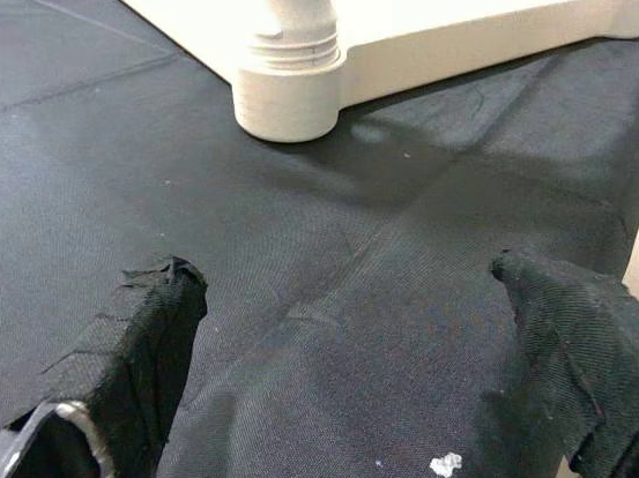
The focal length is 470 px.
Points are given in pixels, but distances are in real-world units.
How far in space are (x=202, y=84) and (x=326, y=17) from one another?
0.347ft

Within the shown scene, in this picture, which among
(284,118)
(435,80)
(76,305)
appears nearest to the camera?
(76,305)

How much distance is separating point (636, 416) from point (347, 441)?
0.236ft

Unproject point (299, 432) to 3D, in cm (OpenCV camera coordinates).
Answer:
(-0.5, 4.9, 11.9)

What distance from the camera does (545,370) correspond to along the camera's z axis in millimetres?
83

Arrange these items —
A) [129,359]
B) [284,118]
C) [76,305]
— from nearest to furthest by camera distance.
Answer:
1. [129,359]
2. [76,305]
3. [284,118]

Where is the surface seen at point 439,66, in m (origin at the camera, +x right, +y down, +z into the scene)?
(0.070, -0.102, 0.275)

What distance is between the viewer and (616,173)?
22.6cm

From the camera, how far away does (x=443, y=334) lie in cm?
14.4

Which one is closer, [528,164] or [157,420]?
[157,420]

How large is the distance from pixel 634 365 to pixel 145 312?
7.2cm

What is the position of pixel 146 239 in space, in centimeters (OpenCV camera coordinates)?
(-6.2, 0.0, 16.8)

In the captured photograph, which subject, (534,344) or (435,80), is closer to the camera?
(534,344)

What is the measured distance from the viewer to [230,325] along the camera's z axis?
141mm

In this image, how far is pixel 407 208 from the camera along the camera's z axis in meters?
0.190

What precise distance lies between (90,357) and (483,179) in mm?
185

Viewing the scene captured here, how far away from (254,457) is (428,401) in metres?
0.048

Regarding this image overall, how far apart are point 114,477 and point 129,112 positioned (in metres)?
0.212

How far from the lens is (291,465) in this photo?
0.113 metres

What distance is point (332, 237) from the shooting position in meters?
0.174

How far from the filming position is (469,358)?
5.44 inches

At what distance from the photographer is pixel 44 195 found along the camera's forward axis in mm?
185

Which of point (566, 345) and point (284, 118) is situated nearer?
point (566, 345)
